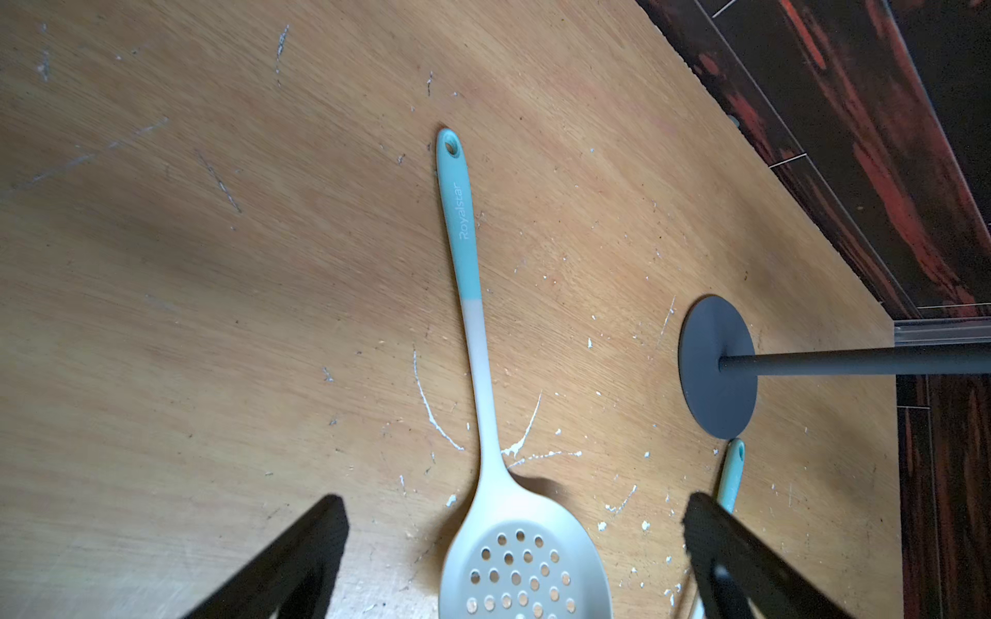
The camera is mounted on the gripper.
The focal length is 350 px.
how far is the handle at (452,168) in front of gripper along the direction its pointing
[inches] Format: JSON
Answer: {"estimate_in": 7.0}
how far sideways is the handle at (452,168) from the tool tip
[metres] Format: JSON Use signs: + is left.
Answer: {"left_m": 0.036}
